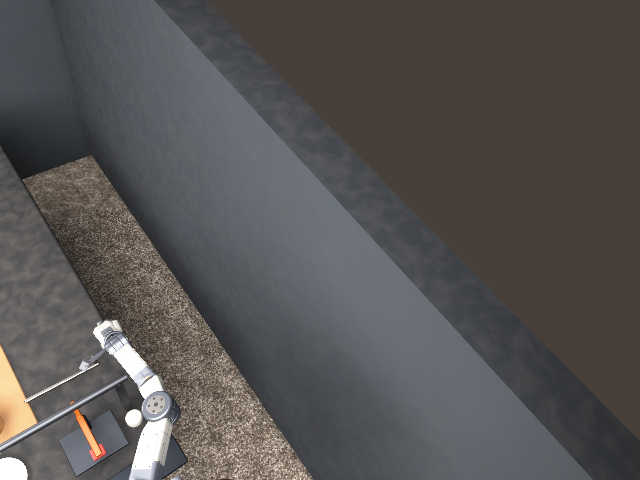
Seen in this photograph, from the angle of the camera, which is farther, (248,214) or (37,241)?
(37,241)

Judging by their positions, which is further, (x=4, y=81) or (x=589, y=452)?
(x=4, y=81)

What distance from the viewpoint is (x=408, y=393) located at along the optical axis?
134.4cm

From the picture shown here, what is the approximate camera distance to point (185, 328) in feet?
9.11

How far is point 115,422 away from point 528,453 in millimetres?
1341

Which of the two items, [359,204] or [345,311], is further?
[345,311]

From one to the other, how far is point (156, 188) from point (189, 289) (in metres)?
0.62

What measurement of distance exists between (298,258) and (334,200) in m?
0.35

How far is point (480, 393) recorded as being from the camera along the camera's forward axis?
3.587ft

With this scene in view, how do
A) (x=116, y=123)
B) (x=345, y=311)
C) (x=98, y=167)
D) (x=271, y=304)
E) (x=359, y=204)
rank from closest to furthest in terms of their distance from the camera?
1. (x=359, y=204)
2. (x=345, y=311)
3. (x=271, y=304)
4. (x=116, y=123)
5. (x=98, y=167)

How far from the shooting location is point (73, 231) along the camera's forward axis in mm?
3004

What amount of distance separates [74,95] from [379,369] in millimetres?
2486

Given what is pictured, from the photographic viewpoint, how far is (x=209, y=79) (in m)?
1.48

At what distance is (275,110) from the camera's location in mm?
1359

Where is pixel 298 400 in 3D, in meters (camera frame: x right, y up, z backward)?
(-0.087, -0.649, -2.108)

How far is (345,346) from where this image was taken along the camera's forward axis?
1.53m

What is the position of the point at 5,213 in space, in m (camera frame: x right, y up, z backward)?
(-1.325, 0.112, -2.196)

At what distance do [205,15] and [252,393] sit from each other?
1806 millimetres

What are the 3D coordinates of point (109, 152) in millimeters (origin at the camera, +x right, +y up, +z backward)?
(-1172, 487, -2902)

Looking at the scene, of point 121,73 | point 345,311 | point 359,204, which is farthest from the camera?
point 121,73

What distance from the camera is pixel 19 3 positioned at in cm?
242.9

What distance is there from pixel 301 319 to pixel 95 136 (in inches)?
78.42

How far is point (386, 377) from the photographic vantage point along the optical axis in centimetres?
140.4
